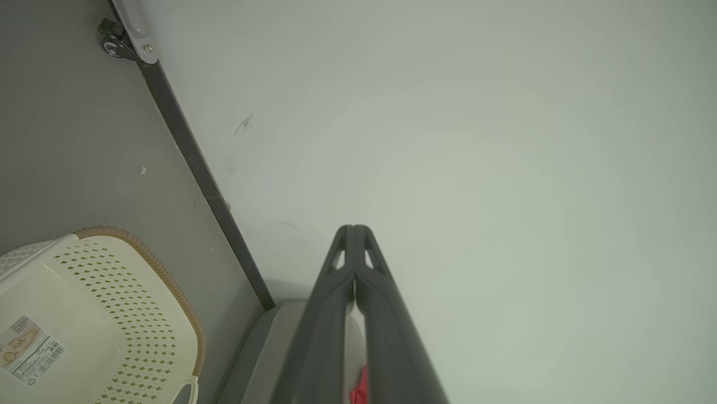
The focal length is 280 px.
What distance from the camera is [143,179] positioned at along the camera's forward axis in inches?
19.66

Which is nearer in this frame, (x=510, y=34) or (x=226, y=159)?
(x=510, y=34)

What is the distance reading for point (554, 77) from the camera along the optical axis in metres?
0.437

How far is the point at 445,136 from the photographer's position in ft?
1.724

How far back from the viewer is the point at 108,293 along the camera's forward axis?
38.0 centimetres

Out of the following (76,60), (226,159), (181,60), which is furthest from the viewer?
(226,159)

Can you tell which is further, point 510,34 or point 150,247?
point 150,247

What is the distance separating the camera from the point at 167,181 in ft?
1.813

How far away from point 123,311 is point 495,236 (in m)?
0.688

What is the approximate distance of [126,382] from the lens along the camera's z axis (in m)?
0.377

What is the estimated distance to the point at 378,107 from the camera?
0.509m

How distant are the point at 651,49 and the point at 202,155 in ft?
2.776

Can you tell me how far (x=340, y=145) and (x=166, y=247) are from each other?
1.332ft

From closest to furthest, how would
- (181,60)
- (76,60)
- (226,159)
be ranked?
(76,60)
(181,60)
(226,159)

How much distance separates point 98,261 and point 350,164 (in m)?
0.429

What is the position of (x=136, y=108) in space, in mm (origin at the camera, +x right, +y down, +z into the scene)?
(-414, -158, 494)

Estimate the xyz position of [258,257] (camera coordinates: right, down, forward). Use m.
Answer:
(-0.286, 0.183, 0.777)

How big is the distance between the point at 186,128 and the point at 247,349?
0.516 m

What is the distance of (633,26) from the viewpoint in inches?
15.42

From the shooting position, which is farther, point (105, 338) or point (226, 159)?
point (226, 159)

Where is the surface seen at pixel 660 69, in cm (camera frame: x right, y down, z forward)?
(49.0, -20.1, 41.5)

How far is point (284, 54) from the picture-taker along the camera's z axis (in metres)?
0.468

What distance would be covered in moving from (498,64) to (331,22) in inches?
11.14
